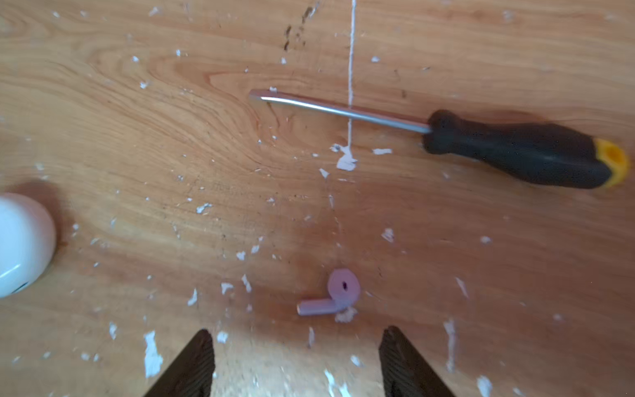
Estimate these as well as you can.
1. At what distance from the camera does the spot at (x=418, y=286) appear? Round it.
15cm
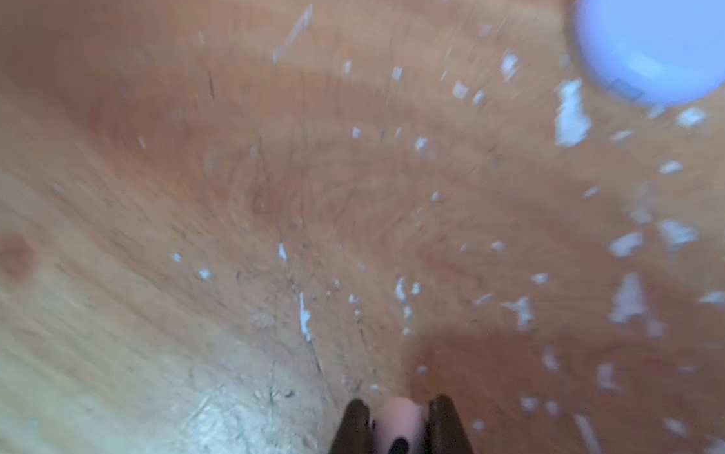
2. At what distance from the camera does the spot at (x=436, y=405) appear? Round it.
9cm
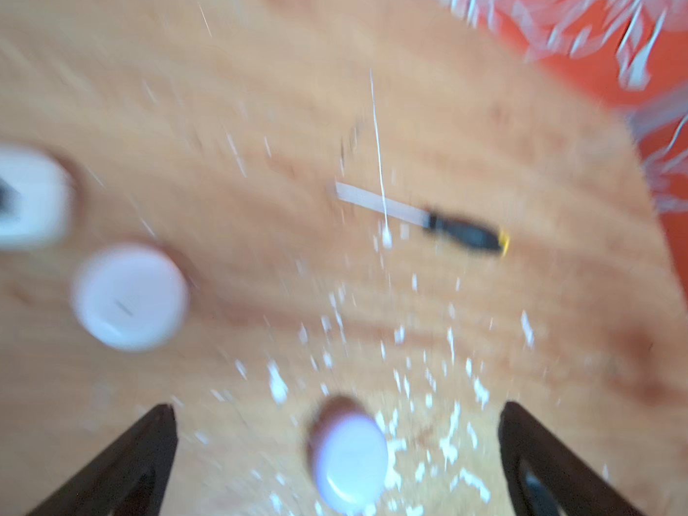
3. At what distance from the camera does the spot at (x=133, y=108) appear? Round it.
21cm
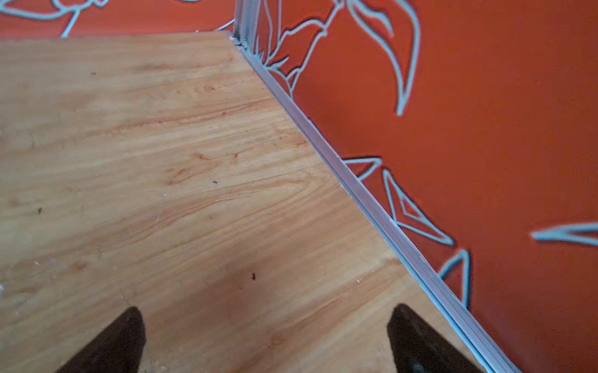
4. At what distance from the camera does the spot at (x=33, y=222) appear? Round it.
19cm
